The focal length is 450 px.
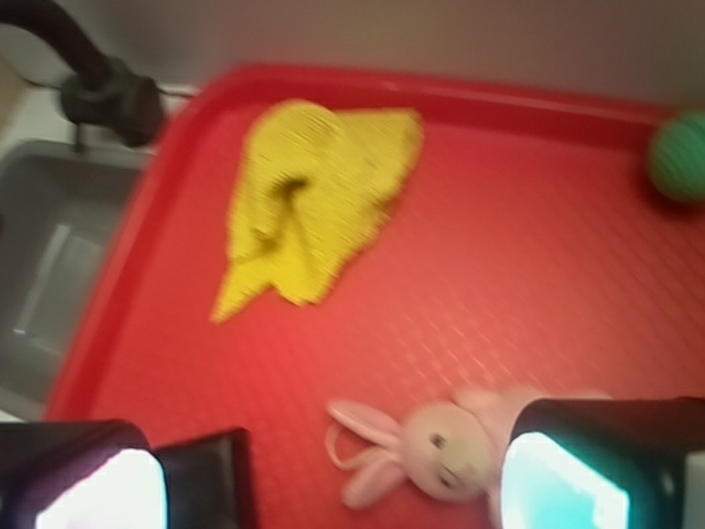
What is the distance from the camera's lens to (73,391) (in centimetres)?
21.3

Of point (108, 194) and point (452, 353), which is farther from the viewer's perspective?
point (108, 194)

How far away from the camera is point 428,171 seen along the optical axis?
0.246m

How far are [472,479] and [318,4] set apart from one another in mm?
232

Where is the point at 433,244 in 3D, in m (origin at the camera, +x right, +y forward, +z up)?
(0.042, 0.232, 0.010)

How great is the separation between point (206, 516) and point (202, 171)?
190 millimetres

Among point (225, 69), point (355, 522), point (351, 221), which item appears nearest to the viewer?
point (355, 522)

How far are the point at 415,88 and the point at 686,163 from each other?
135 millimetres

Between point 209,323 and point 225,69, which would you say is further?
point 225,69

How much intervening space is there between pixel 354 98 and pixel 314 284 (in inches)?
4.44

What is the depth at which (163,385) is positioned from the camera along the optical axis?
22.1cm

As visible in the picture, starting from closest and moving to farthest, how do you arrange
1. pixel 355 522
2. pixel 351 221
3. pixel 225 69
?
pixel 355 522
pixel 351 221
pixel 225 69

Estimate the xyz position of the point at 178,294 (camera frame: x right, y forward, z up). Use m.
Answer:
(-0.097, 0.240, -0.016)

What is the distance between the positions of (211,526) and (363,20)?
0.251 m

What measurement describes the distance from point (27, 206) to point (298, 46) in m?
0.225

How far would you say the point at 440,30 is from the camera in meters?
0.228

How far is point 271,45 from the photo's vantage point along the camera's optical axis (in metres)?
0.259

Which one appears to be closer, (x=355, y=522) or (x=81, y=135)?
(x=355, y=522)

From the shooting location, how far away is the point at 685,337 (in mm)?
200

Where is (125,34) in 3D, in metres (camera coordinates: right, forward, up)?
(-0.145, 0.273, 0.150)

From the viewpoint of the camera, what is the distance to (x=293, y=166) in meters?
0.231

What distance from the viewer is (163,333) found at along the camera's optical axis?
0.232 meters

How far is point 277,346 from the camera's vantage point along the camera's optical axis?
22.2 cm
